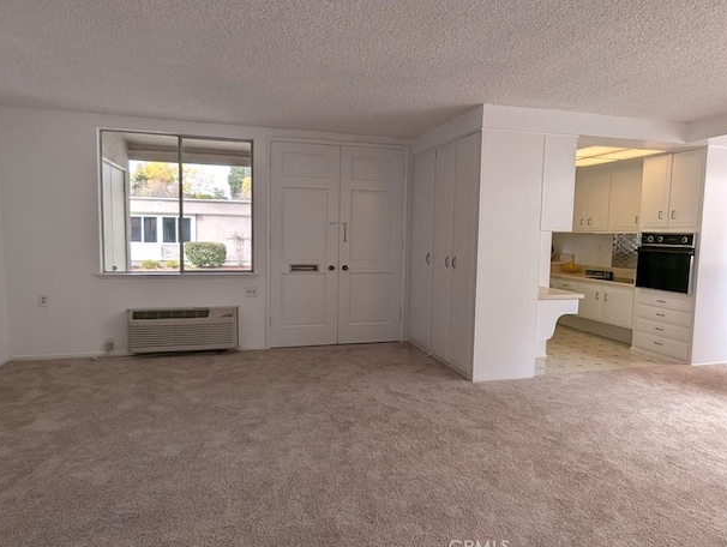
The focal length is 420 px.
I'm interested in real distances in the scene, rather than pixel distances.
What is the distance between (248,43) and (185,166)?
2.43 m

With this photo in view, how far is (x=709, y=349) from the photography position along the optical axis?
4.62 m

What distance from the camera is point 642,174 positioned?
5267 millimetres

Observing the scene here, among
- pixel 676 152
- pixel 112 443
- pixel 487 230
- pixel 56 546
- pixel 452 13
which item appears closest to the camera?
pixel 56 546

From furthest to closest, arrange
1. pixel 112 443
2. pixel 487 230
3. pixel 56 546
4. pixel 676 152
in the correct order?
1. pixel 676 152
2. pixel 487 230
3. pixel 112 443
4. pixel 56 546

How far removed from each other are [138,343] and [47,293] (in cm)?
103

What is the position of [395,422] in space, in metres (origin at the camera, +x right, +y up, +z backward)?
(0.22, -1.06, -3.02)

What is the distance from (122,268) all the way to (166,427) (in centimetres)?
237

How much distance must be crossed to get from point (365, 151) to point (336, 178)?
18.8 inches

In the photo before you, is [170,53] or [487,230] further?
[487,230]

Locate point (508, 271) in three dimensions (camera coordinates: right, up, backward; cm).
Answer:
(133, 2, -392)

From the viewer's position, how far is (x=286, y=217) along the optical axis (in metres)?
4.84

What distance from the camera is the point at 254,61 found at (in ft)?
9.18

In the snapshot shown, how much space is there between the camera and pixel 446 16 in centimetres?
217

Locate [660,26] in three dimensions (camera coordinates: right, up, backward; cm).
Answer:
(158, 131, -226)

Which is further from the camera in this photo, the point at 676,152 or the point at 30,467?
the point at 676,152

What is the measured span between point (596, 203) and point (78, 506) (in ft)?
21.2

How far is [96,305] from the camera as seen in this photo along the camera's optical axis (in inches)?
173

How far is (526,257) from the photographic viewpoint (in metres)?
3.96

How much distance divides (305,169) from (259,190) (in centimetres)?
57

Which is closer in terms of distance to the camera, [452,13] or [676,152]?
[452,13]

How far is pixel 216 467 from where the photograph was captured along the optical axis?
240 centimetres

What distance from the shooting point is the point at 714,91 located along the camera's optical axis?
3321 mm
